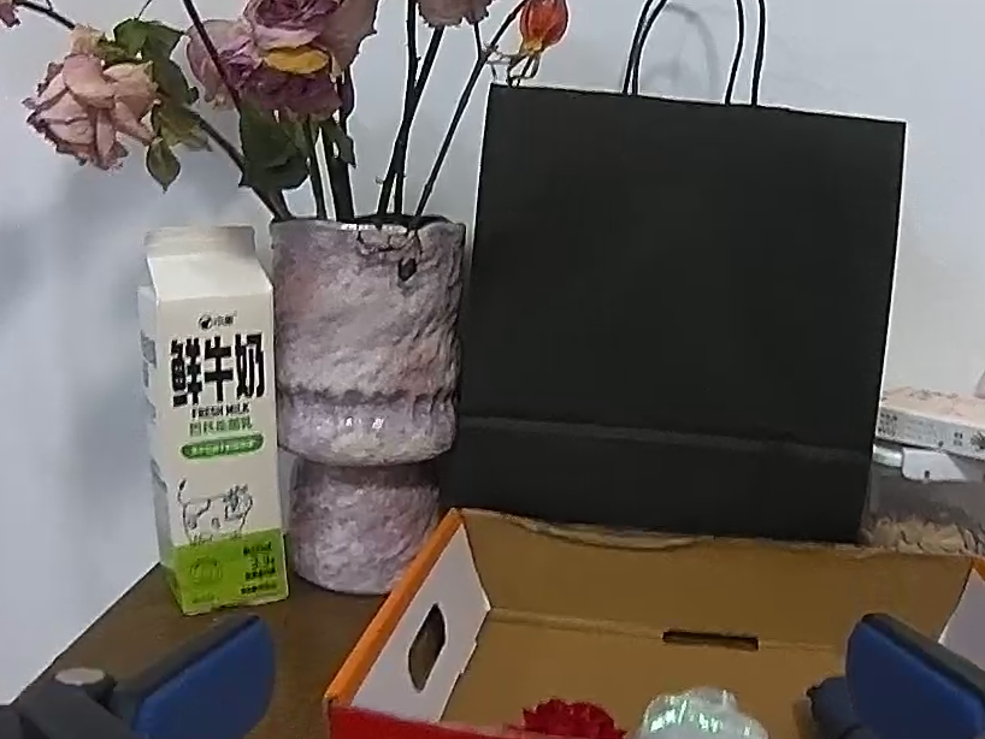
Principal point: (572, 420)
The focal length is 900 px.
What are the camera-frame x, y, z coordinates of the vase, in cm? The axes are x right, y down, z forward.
(-11.6, -6.1, 51.3)
